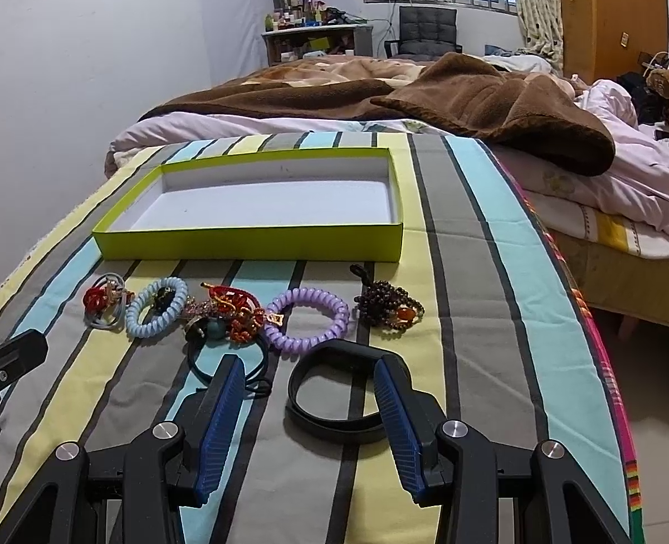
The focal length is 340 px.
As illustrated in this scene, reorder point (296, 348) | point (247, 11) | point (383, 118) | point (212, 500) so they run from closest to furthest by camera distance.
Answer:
point (212, 500) < point (296, 348) < point (383, 118) < point (247, 11)

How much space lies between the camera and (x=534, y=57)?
5.617 ft

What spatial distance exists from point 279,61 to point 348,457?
9.088ft

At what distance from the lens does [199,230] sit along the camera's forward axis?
24.8cm

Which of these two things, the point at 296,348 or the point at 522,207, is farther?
the point at 522,207

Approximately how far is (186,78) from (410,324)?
1970 millimetres

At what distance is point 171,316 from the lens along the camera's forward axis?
0.208m

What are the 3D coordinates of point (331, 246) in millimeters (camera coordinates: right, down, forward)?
(-2, -19, 251)

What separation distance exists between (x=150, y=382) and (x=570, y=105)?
78.6cm

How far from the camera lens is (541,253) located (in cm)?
24.7

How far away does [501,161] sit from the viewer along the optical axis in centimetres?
55.4

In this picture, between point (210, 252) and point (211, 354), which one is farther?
point (210, 252)

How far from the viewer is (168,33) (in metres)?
1.332

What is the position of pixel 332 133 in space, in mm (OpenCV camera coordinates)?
(-1, -209, 488)

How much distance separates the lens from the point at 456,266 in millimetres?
249

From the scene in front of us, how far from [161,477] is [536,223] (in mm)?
327

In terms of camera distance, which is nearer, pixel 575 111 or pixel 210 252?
pixel 210 252

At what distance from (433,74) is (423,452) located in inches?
34.66

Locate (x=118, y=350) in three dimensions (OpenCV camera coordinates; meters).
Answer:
(-0.150, 0.055, 0.200)

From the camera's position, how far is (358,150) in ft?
1.150

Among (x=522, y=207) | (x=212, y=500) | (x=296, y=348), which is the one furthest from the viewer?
(x=522, y=207)

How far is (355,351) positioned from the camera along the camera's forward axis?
0.181m

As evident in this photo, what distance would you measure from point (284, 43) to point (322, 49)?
0.312 metres
